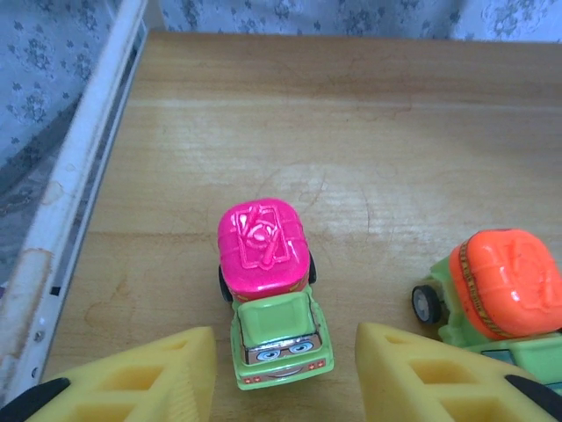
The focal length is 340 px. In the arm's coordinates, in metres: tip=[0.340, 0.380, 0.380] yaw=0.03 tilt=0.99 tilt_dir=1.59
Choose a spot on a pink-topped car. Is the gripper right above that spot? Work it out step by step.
Pink-topped car: pixel (268, 290)
Spot straight below the gripper: (286, 341)
Offset right in the picture ≈ -0.005 m
Offset up in the picture ≈ 0.008 m
Picture right, in the arm's axes = (cos(yaw), sin(yaw)) = (cos(0.03), sin(0.03)) = (1.000, 0.030)
Picture up, in the arm's axes = (-sin(yaw), cos(yaw)) = (-0.030, 1.000)
Move = offset right × picture right + offset up × picture up = -0.005 × (1.000, 0.030) + 0.008 × (-0.030, 1.000) = (-0.005, 0.008) m
Target = tip + move = (0.340, 0.380) + (-0.005, 0.008) = (0.335, 0.388) m
Distance to move = √((-0.005)² + 0.008²) = 0.009 m
Lined up (within 0.02 m)? 0.009 < 0.02, so yes
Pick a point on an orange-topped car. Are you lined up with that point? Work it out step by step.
Orange-topped car: pixel (505, 290)
Spot straight below the gripper: (286, 341)
Offset right in the picture ≈ 0.057 m
Offset up in the picture ≈ 0.009 m
Picture right, in the arm's axes = (cos(yaw), sin(yaw)) = (cos(0.03), sin(0.03)) = (1.000, 0.030)
Picture up, in the arm's axes = (-sin(yaw), cos(yaw)) = (-0.030, 1.000)
Move = offset right × picture right + offset up × picture up = 0.057 × (1.000, 0.030) + 0.009 × (-0.030, 1.000) = (0.057, 0.011) m
Target = tip + move = (0.340, 0.380) + (0.057, 0.011) = (0.397, 0.391) m
Distance to move = √(0.057² + 0.011²) = 0.058 m
Lined up (within 0.02 m)? 0.058 ≥ 0.02, so no
